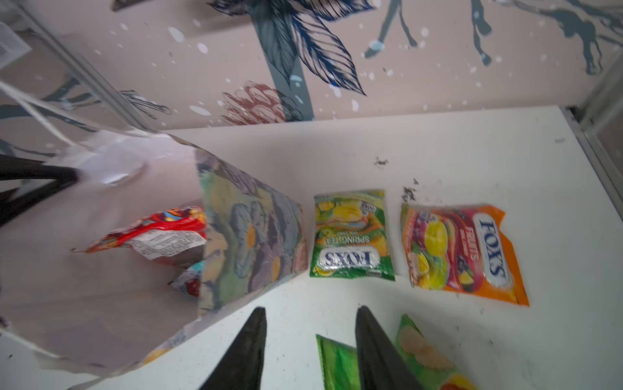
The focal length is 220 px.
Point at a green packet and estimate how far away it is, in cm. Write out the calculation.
Pixel: (351, 253)
Opposite edges: (352, 278), (356, 191)
Span in pixels = √((356 - 352)² + (278 - 191)²) = 87 px
Real span ≈ 14.7 cm
Depth = focal length · real span / span in pixels = 220 · 14.7 / 87 = 37.2 cm
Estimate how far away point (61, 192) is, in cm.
22.3
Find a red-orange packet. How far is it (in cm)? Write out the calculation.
Pixel: (461, 257)
Opposite edges: (406, 253), (515, 255)
Span in pixels = √((515 - 406)² + (255 - 253)²) = 109 px
Real span ≈ 15.2 cm
Depth = focal length · real span / span in pixels = 220 · 15.2 / 109 = 30.7 cm
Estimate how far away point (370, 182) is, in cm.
45.1
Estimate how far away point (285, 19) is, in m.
0.447
